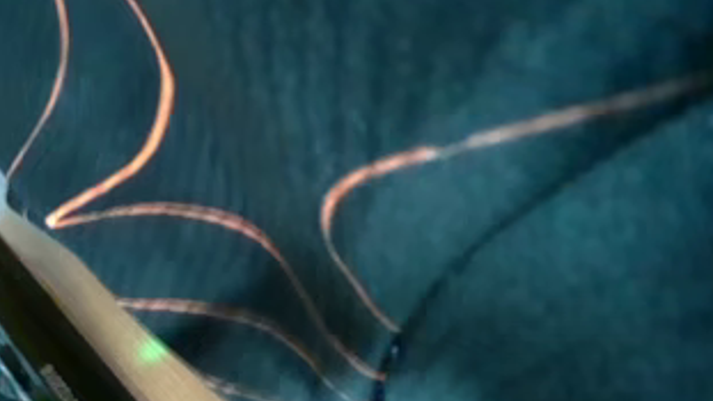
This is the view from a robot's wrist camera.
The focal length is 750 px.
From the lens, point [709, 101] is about 5.9 centimeters away.
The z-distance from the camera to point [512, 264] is 7.5 centimeters.
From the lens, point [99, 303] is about 27.1 centimeters away.
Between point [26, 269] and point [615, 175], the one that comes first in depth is point [615, 175].
